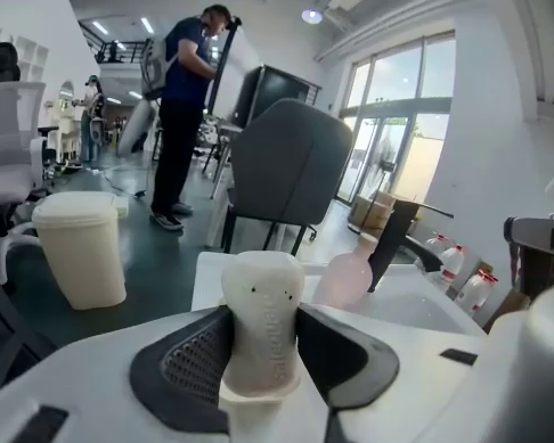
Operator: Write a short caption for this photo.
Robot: Gripper at work in a busy indoor space
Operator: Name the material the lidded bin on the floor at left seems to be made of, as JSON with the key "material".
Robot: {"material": "plastic"}
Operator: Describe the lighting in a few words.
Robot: Bright daylight plus ceiling lights
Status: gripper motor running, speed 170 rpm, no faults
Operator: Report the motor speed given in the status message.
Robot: The motor speed is 170 rpm.
Operator: Give me the range from the camera to the point located at (262, 318). In centimeters, please.
Robot: approx. 8.2 centimetres
